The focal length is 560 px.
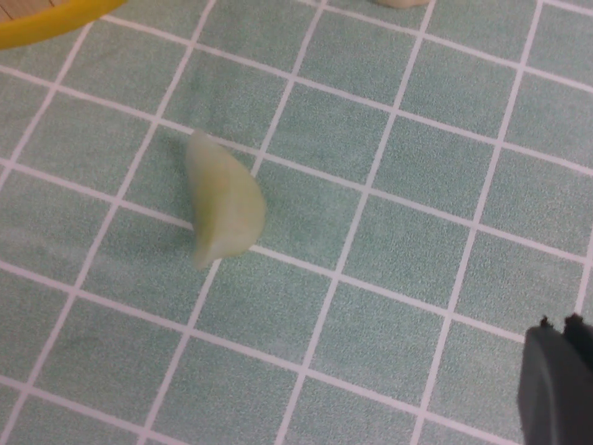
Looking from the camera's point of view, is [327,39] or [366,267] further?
[327,39]

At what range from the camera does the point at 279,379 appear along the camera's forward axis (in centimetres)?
22.9

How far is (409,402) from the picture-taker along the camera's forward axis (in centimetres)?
22.3

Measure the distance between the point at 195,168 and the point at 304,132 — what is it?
55 millimetres

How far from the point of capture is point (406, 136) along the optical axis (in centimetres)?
26.0

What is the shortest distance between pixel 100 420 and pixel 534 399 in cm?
18.9

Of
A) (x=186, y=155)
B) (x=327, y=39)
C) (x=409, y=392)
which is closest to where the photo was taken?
(x=409, y=392)

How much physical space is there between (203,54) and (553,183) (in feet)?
0.576

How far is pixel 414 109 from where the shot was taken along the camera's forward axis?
10.38 inches

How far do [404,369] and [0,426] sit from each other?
0.161 metres

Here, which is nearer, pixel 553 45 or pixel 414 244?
pixel 414 244

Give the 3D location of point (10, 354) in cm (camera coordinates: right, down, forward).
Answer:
(-11.5, 5.4, 23.6)

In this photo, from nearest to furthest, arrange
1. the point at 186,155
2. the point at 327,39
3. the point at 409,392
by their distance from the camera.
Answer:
the point at 409,392 → the point at 186,155 → the point at 327,39

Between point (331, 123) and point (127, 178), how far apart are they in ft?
0.314

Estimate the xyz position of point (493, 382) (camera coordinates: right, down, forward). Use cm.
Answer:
(8.0, 6.5, 22.4)

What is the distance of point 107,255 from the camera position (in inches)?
9.74

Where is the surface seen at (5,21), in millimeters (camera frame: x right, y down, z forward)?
(-131, -91, 266)

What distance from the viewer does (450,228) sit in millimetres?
245

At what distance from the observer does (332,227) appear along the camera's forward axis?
0.247 m

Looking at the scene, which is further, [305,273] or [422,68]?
[422,68]

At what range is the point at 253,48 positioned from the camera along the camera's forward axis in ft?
0.908

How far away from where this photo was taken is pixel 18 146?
0.869 feet

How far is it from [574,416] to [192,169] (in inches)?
7.46
